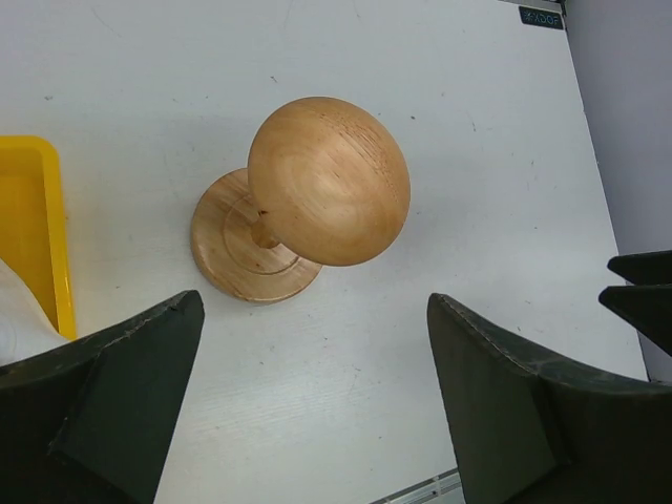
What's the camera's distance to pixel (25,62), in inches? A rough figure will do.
Around 16 inches.
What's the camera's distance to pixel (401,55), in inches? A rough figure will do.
Around 24 inches.
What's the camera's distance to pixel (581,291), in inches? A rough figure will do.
Around 27 inches.
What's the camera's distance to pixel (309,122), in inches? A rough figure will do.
Around 11 inches.
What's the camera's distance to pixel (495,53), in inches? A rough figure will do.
Around 27 inches.
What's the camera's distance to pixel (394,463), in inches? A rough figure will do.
Around 20 inches.
